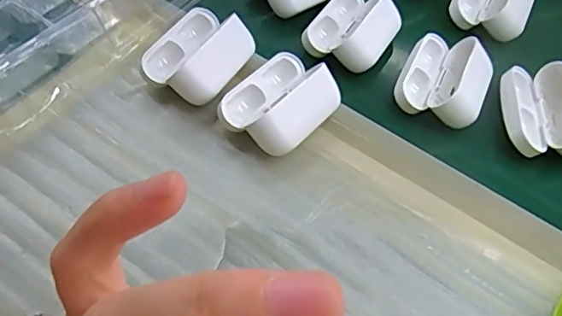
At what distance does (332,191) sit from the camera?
0.302 meters

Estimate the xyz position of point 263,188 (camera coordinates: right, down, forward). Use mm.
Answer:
(-10, 17, 303)

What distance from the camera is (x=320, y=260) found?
278 mm

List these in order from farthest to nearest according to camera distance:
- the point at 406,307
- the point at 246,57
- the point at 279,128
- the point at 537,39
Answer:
the point at 537,39 → the point at 246,57 → the point at 279,128 → the point at 406,307

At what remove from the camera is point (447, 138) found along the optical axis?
1.180 feet

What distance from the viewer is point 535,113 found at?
34.7cm

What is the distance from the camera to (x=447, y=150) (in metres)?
0.359

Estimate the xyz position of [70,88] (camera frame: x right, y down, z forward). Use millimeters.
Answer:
(-126, -42, 329)

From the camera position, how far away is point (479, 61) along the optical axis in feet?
1.154

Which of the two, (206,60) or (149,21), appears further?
(149,21)

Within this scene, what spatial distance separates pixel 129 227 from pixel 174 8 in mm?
303

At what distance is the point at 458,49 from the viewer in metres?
0.366

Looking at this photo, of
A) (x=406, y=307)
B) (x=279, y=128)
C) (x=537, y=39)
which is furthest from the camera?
(x=537, y=39)

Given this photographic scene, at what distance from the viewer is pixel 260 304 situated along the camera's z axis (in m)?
0.086

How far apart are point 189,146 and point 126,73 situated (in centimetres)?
6.8

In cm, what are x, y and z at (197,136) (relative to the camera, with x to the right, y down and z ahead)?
(-5.0, -1.3, 32.7)

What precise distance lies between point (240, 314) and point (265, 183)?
0.219 m

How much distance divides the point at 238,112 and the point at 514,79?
18.1cm

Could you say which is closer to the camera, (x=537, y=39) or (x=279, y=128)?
(x=279, y=128)

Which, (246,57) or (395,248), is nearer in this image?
(395,248)

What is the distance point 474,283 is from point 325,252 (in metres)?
0.077

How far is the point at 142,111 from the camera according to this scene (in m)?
0.334

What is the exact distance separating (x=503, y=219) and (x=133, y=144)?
0.698 ft
